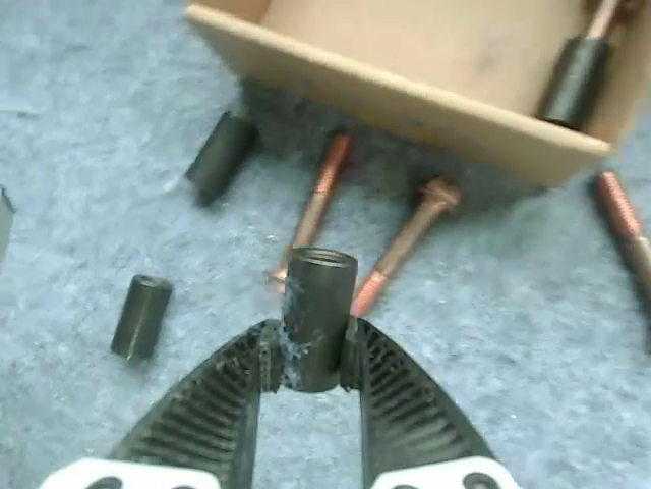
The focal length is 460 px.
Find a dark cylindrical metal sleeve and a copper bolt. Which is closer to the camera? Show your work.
Dark cylindrical metal sleeve: pixel (319, 284), depth ≈ 10.8 cm
Copper bolt: pixel (338, 153), depth ≈ 19.9 cm
Depths: 10.8 < 19.9
Closer to the camera: dark cylindrical metal sleeve
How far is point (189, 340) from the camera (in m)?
0.213
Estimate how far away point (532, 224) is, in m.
0.188
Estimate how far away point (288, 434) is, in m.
0.201
